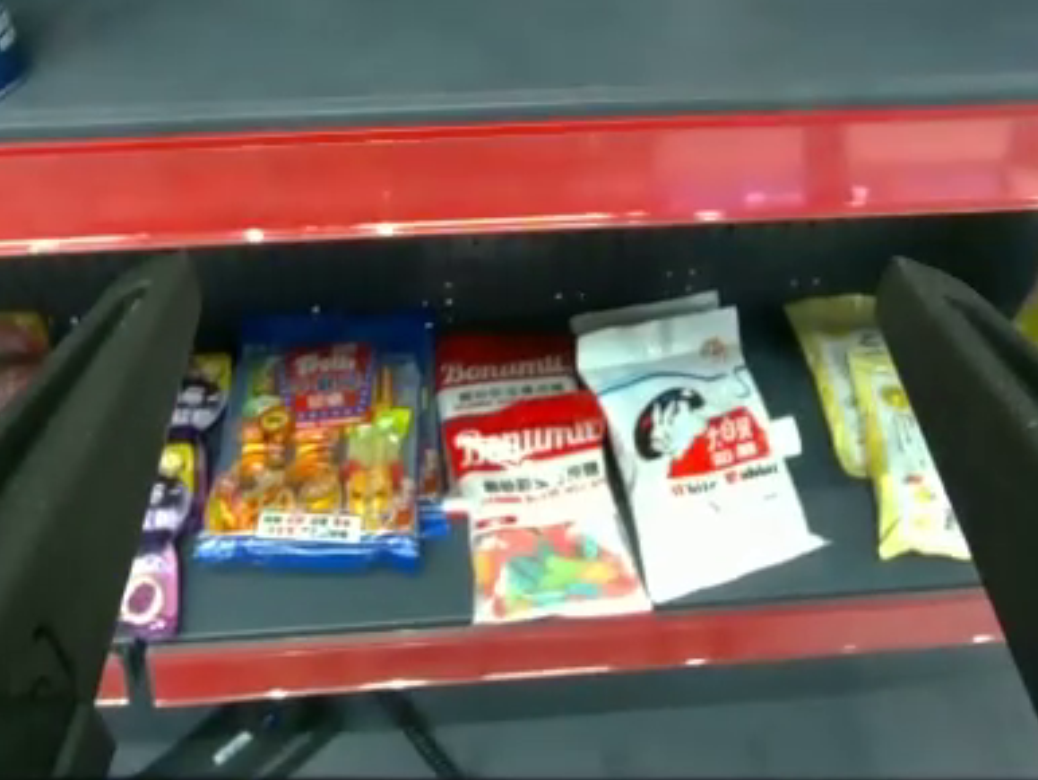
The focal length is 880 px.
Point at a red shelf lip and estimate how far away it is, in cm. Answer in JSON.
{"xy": [523, 176], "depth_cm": 32.6}
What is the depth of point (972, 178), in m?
0.334
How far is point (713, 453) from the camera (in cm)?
66.7
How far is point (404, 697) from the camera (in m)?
0.963
